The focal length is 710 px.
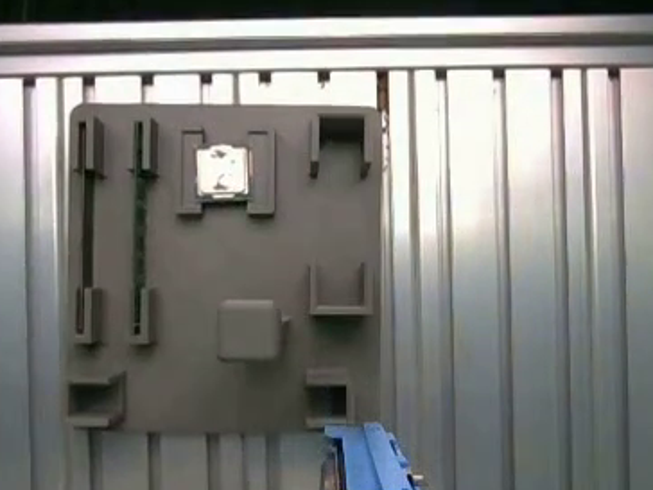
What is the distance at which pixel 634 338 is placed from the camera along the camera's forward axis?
0.478 metres

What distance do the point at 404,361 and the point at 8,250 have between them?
27.8cm

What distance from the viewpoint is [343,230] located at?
477 mm

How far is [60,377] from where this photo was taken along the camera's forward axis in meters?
0.472

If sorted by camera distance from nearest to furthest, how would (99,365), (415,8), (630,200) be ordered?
(99,365) → (630,200) → (415,8)

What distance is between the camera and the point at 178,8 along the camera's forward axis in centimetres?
134.8

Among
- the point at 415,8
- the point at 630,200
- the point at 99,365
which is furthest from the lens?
the point at 415,8

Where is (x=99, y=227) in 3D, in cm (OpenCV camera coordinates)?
(-14.9, -1.1, 47.1)

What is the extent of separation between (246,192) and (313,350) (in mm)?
112

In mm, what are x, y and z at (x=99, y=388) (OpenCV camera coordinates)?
(-143, 91, 440)

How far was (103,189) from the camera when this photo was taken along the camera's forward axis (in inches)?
18.67

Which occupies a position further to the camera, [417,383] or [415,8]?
[415,8]

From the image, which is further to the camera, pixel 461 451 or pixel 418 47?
pixel 418 47

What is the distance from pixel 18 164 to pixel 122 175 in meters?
0.075

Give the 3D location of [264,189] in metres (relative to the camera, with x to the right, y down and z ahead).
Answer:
(-0.040, -0.035, 0.467)

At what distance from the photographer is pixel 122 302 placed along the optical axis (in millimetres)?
464

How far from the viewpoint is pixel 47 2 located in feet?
4.434

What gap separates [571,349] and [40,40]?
41.6cm

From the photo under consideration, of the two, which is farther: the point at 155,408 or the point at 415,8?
the point at 415,8

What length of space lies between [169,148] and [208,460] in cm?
20.9

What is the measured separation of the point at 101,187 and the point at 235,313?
0.191 metres

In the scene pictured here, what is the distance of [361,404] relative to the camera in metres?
0.467

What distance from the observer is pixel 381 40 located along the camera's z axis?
1.633ft
